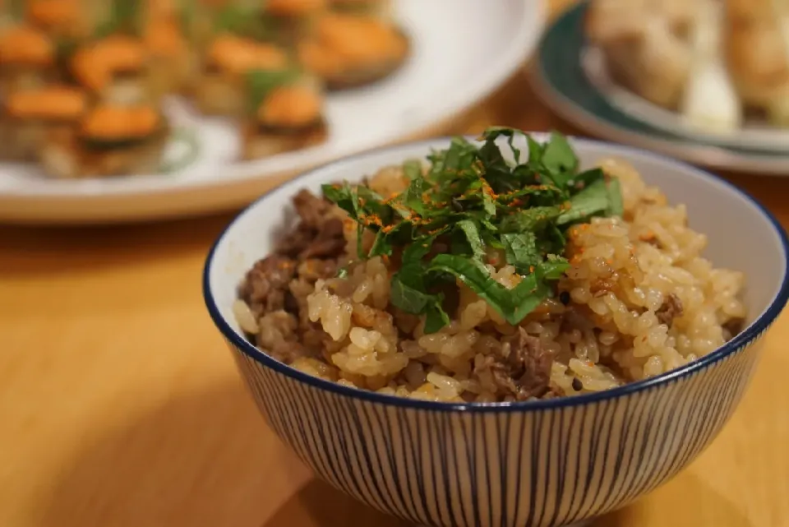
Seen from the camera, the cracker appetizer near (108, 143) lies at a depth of 460 mm.
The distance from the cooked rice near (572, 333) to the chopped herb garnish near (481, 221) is 29 mm.
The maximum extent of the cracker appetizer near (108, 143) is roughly 44 mm.
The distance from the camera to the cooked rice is 268 mm.
